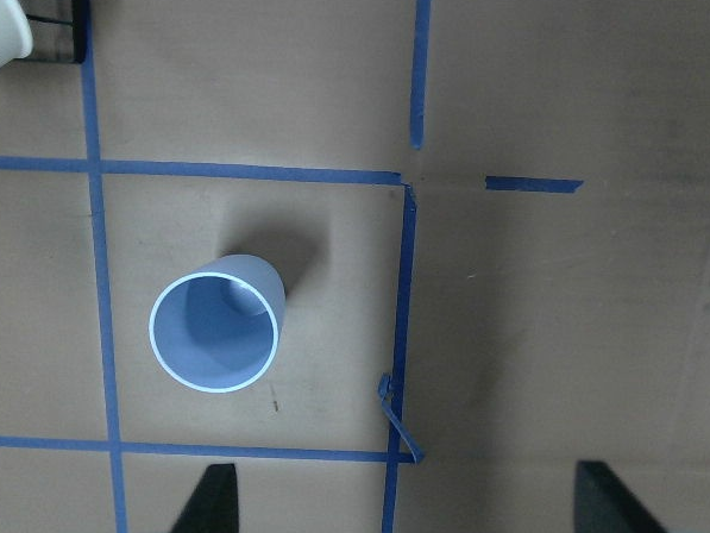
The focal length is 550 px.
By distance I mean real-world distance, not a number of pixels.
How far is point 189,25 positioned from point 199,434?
0.327 m

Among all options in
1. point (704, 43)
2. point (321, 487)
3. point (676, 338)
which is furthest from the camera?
point (321, 487)

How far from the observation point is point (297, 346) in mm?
453

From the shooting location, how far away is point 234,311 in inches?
17.59

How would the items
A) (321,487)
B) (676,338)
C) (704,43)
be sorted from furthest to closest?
(321,487) > (676,338) > (704,43)

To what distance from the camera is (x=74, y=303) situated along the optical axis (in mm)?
447

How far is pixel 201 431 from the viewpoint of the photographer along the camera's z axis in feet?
1.557

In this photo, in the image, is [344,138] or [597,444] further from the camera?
[597,444]

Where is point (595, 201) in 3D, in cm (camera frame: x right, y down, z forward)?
(18.4, -5.0, 41.7)

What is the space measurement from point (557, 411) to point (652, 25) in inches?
12.07

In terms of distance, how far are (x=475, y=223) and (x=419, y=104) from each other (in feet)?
0.326

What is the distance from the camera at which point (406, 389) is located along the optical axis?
0.460 metres

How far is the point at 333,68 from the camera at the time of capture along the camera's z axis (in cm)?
39.8

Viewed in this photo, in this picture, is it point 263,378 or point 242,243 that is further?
point 263,378

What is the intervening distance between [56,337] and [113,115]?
0.613ft

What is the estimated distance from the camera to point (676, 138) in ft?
1.325

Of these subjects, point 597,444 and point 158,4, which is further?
point 597,444

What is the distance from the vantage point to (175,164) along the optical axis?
41.8 centimetres

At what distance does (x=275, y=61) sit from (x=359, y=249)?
0.497 feet

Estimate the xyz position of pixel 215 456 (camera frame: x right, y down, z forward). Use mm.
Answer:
(-121, 165, 480)

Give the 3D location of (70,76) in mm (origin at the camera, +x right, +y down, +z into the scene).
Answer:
(-206, -138, 403)

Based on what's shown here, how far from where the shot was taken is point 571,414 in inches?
18.21

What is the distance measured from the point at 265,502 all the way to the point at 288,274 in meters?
0.212
